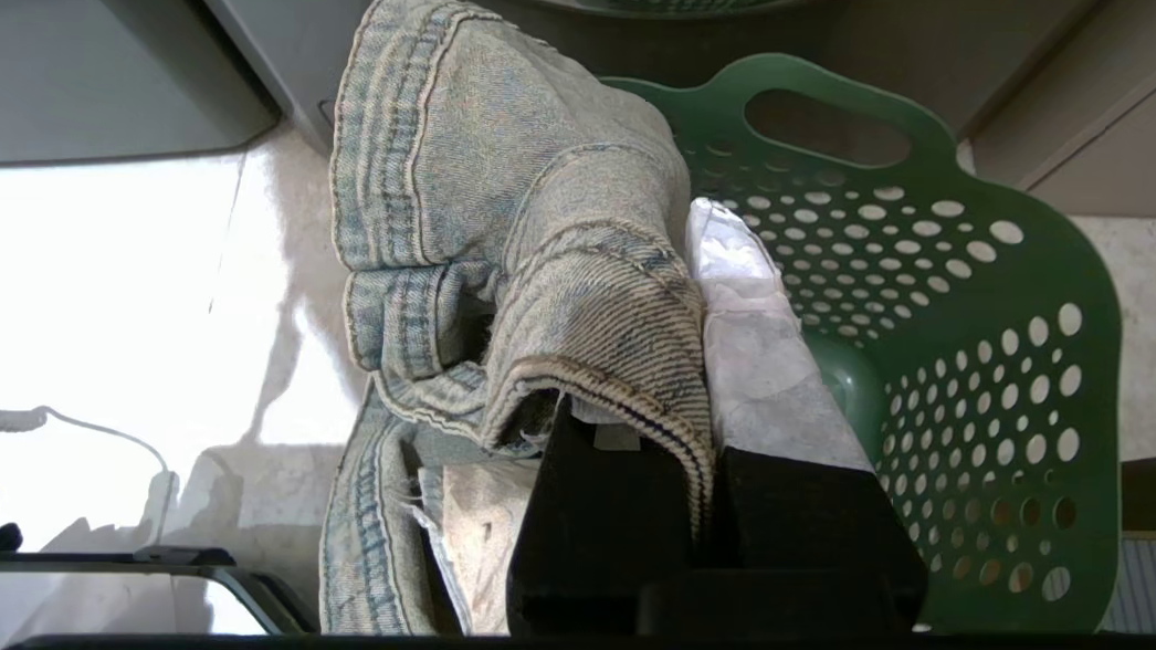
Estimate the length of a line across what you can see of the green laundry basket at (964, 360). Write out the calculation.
Actual span: about 32.2 cm
Edges: (784, 54), (1108, 605)
Apparent span = sqrt((1108 - 784)^2 + (605 - 54)^2) = 639 px
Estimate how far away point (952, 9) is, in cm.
48.8
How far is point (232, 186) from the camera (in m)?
0.747
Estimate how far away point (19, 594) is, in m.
0.388
